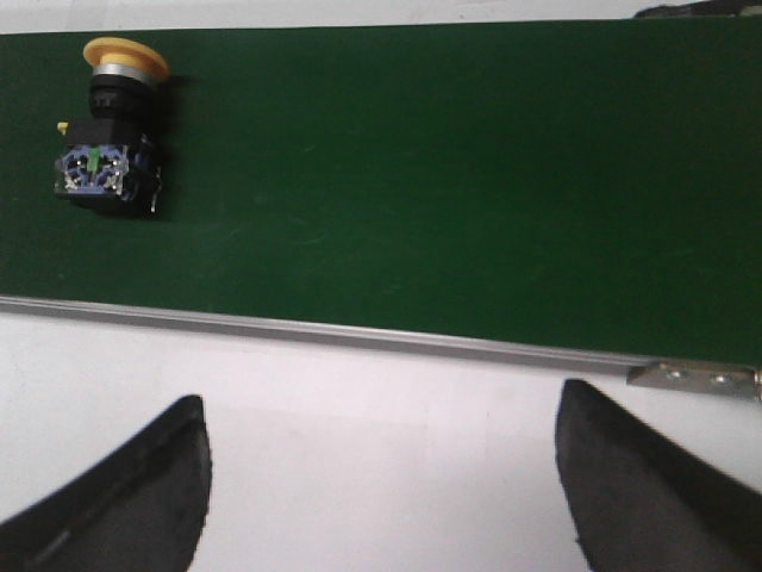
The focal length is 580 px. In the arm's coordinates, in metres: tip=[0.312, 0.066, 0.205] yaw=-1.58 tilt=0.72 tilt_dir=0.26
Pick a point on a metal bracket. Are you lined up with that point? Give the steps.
Metal bracket: pixel (684, 375)
Going straight down, the gripper lands at: (471, 453)
Error right in the picture ≈ 0.087 m
Error up in the picture ≈ 0.024 m
Picture right, in the arm's axes = (cos(yaw), sin(yaw)) = (cos(-1.58), sin(-1.58)) = (-0.009, -1.000)
Picture up, in the arm's axes = (-sin(yaw), cos(yaw)) = (1.000, -0.009)
Move = error right × picture right + error up × picture up = 0.087 × (-0.009, -1.000) + 0.024 × (1.000, -0.009) = (0.023, -0.087) m
New position = tip + move = (0.312, 0.066) + (0.023, -0.087) = (0.335, -0.021) m
Distance to move = √(0.023² + (-0.087)²) = 0.090 m
Lined up (within 0.02 m)? 0.090 ≥ 0.02, so no
